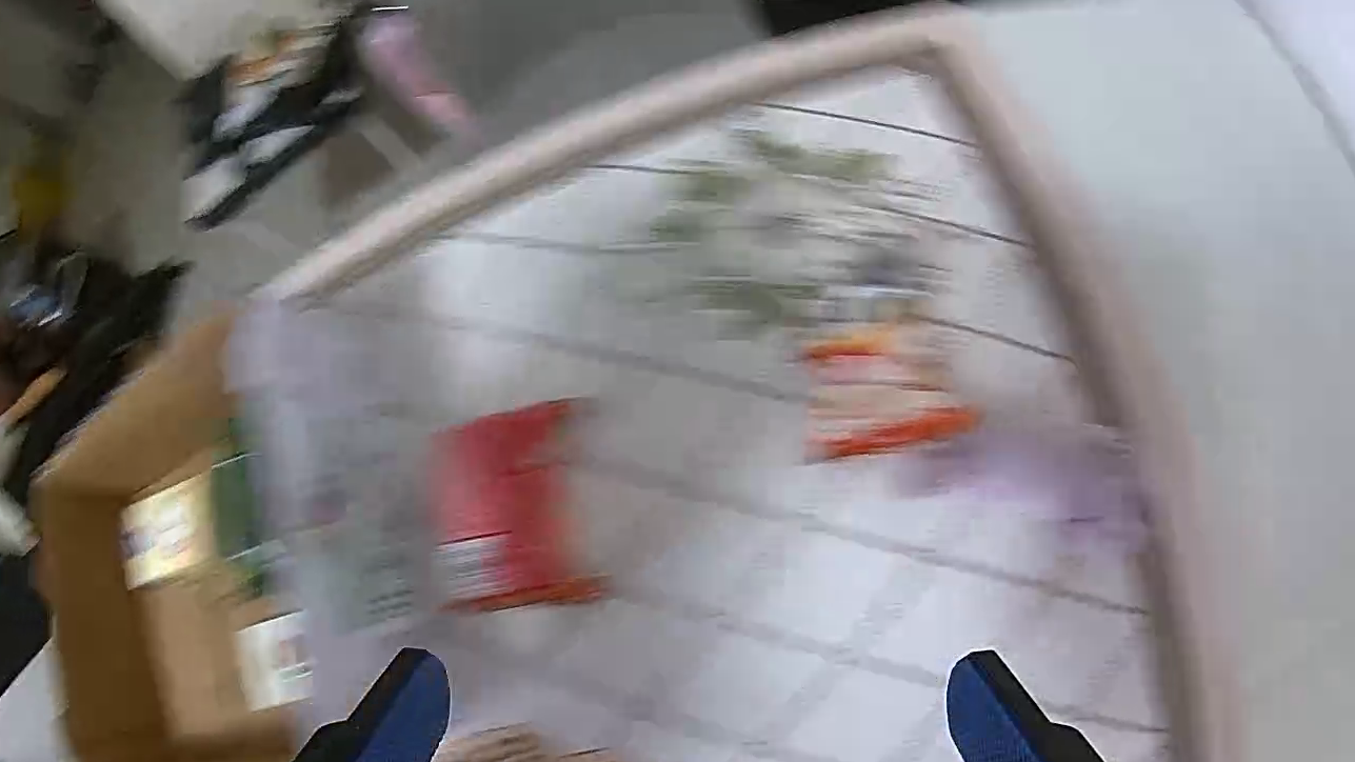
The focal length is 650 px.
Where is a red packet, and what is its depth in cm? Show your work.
Pixel: (498, 476)
Endpoints: (500, 413), (525, 604)
Size in pixels = sqrt((525 - 500)^2 + (604 - 413)^2) = 193 px
Actual size ≈ 10.0 cm
Depth = focal length * actual size / size in pixels = 650 * 10.0 / 193 = 33.7 cm
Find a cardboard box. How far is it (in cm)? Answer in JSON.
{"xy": [159, 714], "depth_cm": 38.7}
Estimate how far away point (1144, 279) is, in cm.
28.9
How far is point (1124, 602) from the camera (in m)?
0.277
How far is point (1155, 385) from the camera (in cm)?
28.3
